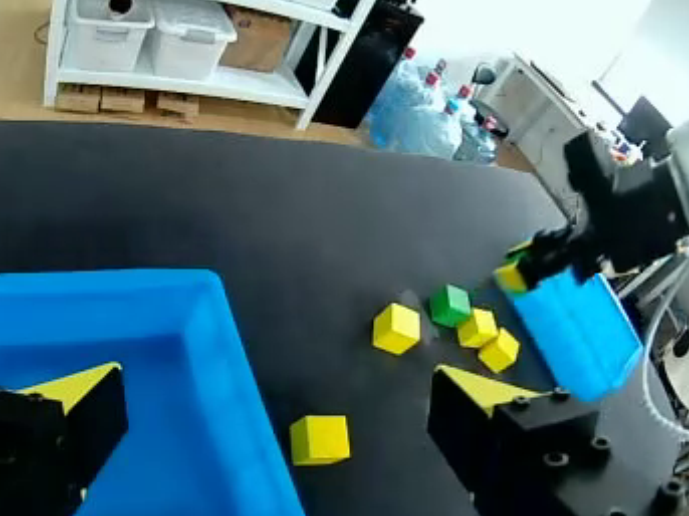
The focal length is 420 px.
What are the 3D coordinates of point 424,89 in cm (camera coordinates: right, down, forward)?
(37.3, -72.8, 173.9)

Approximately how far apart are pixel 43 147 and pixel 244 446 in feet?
1.022

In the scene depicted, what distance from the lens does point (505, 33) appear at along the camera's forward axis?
2.552 metres

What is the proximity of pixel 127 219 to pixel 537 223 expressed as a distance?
69.3cm

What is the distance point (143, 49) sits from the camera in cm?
131.2

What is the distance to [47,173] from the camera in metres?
0.292

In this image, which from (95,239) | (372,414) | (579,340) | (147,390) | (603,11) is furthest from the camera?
(603,11)

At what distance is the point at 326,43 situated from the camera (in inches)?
64.48

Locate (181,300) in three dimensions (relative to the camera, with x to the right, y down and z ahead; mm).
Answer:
(-98, 27, 244)

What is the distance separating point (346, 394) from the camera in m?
0.325

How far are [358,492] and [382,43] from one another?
1783 mm

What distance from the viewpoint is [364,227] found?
463mm

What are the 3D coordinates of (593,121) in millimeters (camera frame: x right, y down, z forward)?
(1802, -892, 2510)

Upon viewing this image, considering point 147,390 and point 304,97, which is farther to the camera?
point 304,97

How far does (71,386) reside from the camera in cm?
8.7

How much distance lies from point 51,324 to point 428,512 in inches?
12.10

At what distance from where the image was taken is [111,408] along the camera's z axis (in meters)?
0.100

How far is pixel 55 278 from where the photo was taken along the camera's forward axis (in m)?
0.188

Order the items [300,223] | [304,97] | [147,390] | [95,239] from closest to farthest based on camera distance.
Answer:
[147,390], [95,239], [300,223], [304,97]

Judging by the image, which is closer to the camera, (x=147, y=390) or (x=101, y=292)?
(x=101, y=292)

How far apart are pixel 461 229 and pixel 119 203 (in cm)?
43.0

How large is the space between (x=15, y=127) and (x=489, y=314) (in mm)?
515

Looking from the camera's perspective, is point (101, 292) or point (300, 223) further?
point (300, 223)
